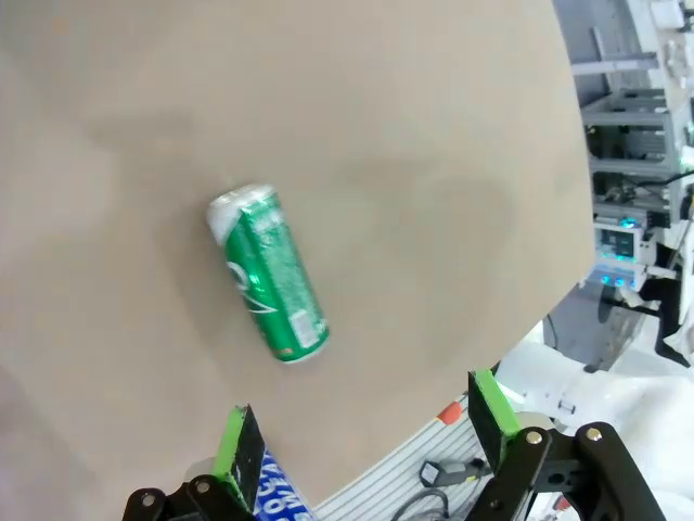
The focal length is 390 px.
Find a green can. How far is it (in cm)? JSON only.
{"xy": [246, 221], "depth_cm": 25.9}
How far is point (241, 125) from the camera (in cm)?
28.9
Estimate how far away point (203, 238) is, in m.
0.29
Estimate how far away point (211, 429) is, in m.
0.32
